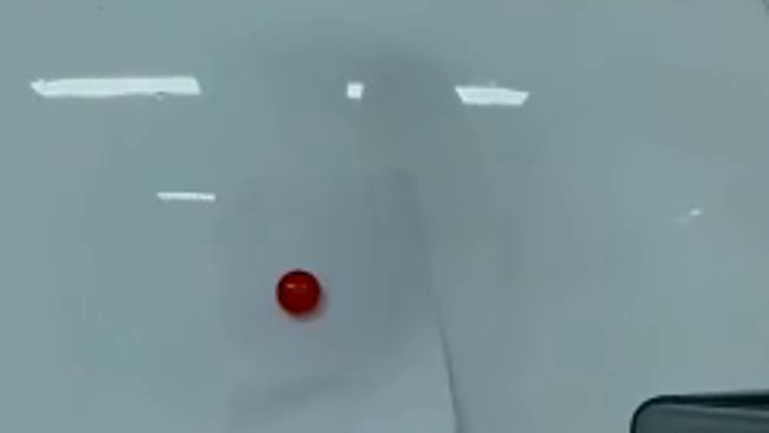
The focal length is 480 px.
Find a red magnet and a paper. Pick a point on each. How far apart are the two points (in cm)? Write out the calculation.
Red magnet: pixel (299, 295), depth ≈ 31.5 cm
Paper: pixel (356, 377), depth ≈ 31.1 cm
Difference in the image plane ≈ 6.7 cm
Depth difference = 31.5 - 31.1 = 0.4 cm
Total distance = sqrt(difference in the image plane^2 + depth difference^2) = sqrt(6.7^2 + 0.4^2) = 6.7 cm
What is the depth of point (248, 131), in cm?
34.9
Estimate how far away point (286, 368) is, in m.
0.311
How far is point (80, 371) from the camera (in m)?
0.305
